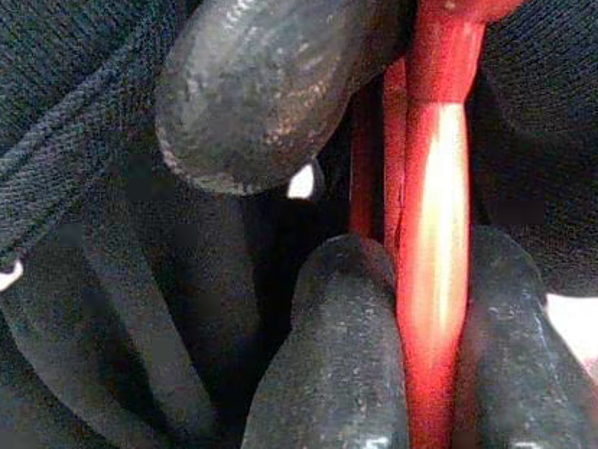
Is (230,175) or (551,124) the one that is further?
(551,124)

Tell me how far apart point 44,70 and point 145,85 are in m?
0.013

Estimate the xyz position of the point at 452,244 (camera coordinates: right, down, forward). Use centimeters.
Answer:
(1.9, 0.2, 6.9)

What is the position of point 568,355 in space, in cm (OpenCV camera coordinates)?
(3.0, 1.5, 6.3)

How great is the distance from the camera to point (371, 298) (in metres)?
0.072

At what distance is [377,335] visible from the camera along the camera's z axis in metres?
0.067

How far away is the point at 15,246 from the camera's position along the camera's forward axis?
9.3 centimetres

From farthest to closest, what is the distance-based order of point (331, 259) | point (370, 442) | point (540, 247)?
1. point (540, 247)
2. point (331, 259)
3. point (370, 442)

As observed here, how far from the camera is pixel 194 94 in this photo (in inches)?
2.25

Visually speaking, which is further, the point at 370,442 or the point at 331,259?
the point at 331,259

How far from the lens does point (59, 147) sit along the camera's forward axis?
8.6 centimetres

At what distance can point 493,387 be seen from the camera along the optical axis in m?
0.059

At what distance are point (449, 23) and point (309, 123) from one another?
0.062ft

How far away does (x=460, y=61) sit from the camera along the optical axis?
66 millimetres

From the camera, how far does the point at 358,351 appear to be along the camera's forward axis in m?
0.064

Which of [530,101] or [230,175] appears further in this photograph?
[530,101]

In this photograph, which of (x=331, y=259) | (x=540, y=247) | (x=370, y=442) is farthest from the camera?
(x=540, y=247)

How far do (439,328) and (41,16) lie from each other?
6.7cm

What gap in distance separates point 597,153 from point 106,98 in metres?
0.079

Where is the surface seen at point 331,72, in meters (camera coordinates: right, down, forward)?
(0.003, -0.016, 0.060)

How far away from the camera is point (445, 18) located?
6.1 centimetres
